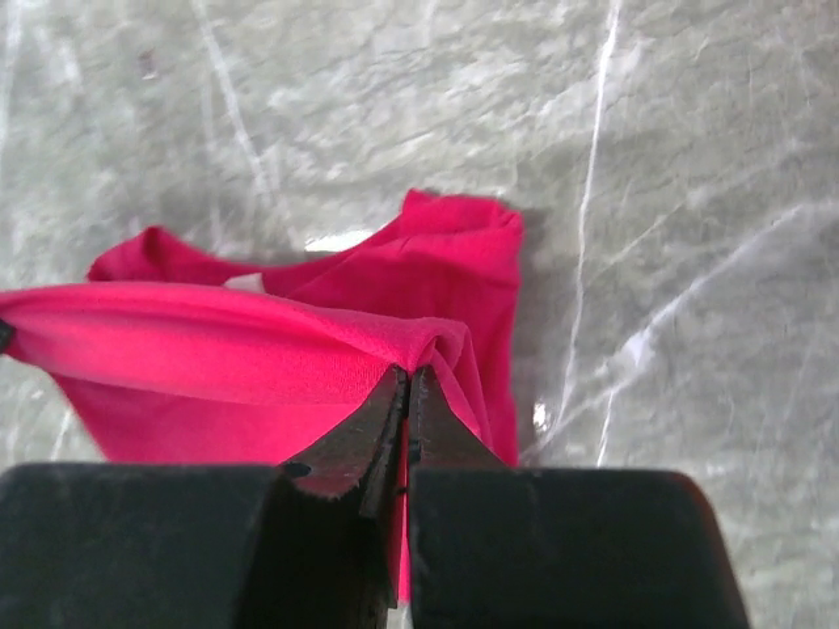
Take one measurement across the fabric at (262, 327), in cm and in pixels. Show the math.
True size ≈ 22.6 cm
Endpoints: (16, 327), (511, 327)
Size in the image = 511 − 16 = 495 px
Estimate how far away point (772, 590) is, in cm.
22.0
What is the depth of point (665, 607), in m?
0.028
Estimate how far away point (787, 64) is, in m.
0.183
